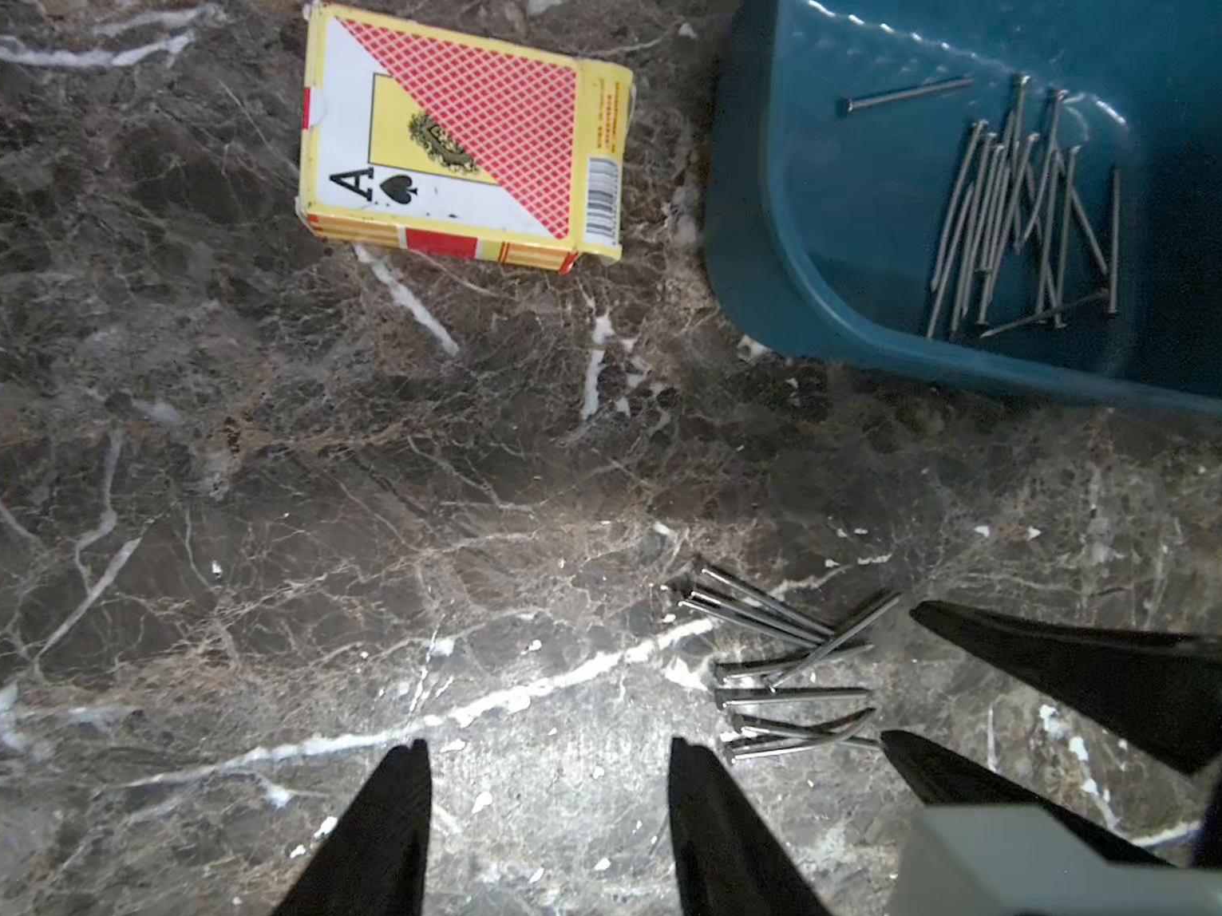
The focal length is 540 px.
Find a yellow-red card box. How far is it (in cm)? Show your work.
Pixel: (463, 132)
Edges: (301, 116), (622, 161)
Span in pixels = √((622 − 301)² + (161 − 116)²) = 324 px
True span ≈ 10.6 cm
Distance = focal length × true span / span in pixels = 540 × 10.6 / 324 = 17.7 cm
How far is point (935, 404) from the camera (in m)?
0.241
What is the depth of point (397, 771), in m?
0.085
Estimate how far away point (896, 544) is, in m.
0.236
